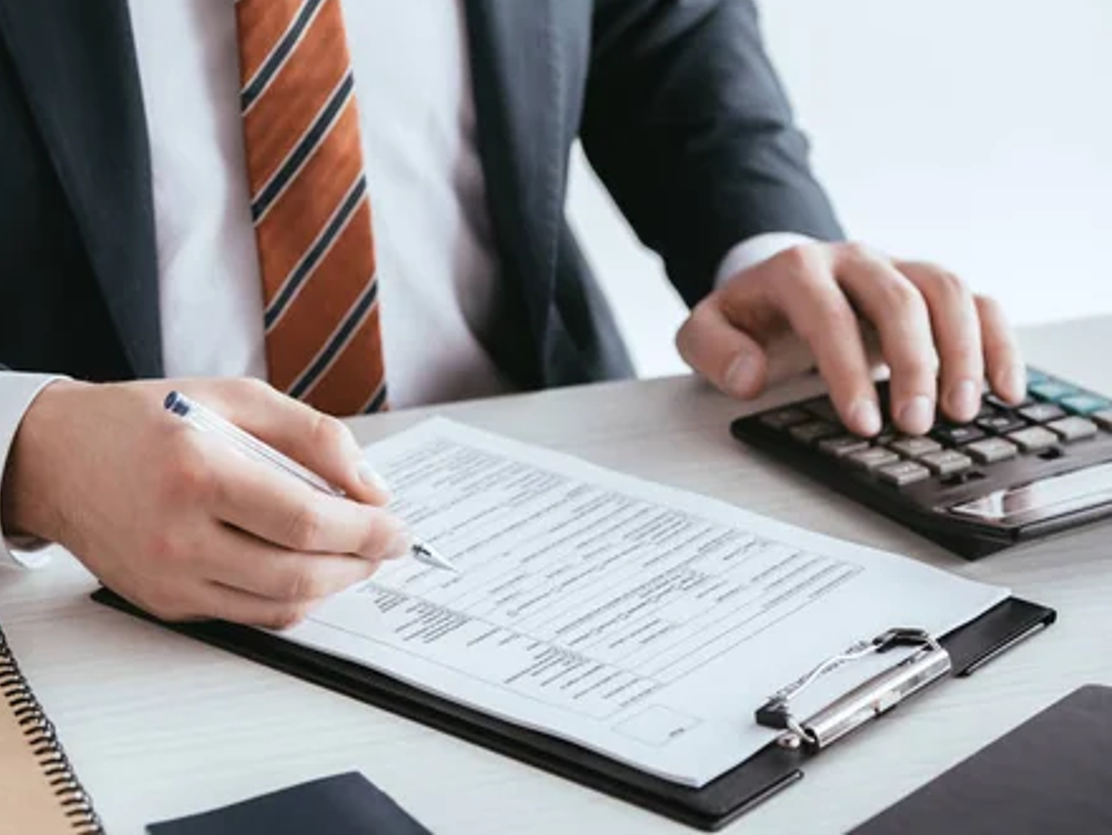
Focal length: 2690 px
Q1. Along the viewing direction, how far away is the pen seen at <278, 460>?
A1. 109.4 cm from the camera.

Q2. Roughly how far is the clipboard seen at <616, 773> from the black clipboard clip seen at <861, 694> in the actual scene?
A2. I get 10.2 cm.

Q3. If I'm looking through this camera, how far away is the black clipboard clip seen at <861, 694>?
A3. Somewhere near 101.3 cm.

